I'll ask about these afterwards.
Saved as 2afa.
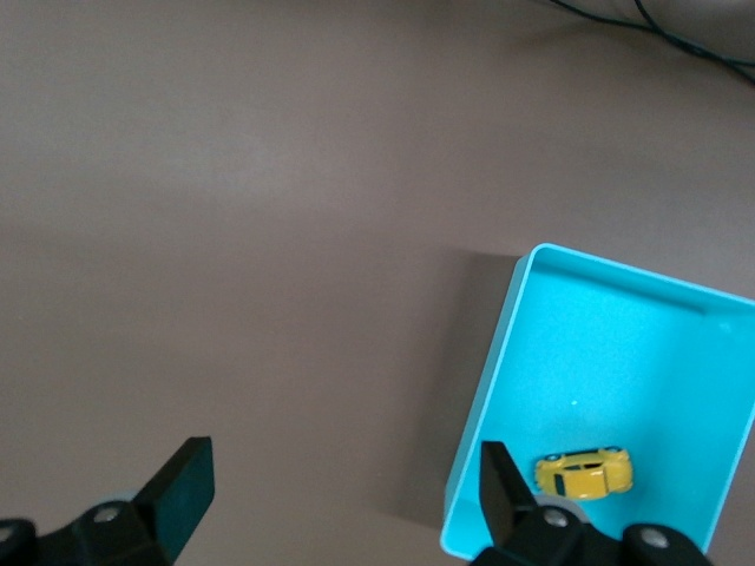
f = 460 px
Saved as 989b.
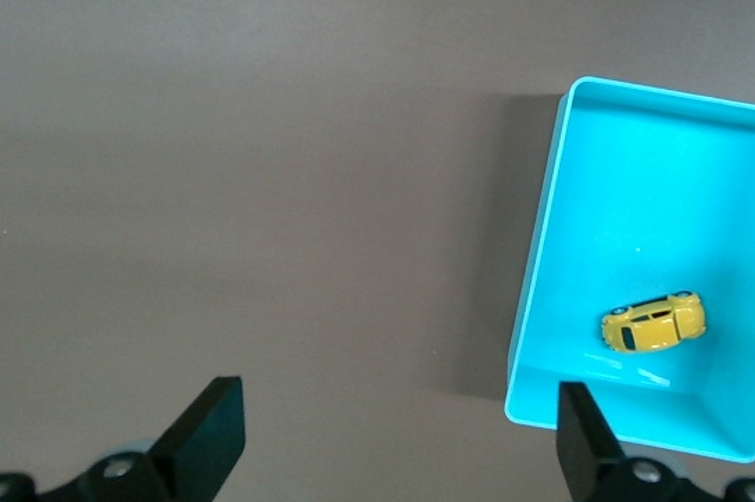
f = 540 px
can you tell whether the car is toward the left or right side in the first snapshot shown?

Right

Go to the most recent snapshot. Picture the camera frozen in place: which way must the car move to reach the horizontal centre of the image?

Left

